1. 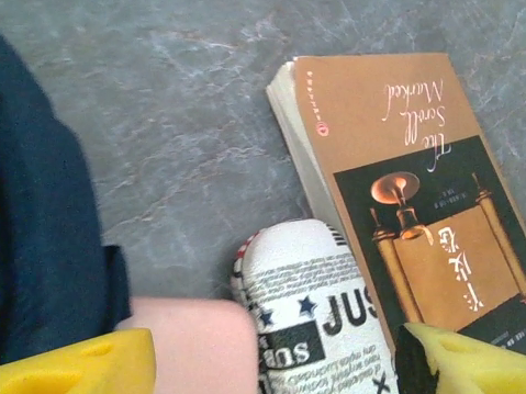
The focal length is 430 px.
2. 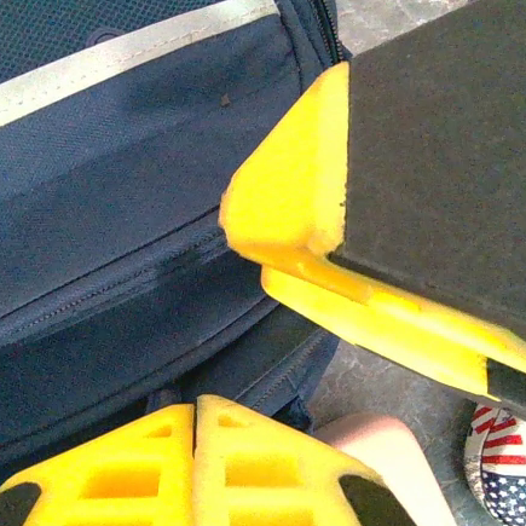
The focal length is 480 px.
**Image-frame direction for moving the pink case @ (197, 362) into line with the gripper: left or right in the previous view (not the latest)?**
right

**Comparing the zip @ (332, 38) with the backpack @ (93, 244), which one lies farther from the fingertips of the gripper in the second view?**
zip

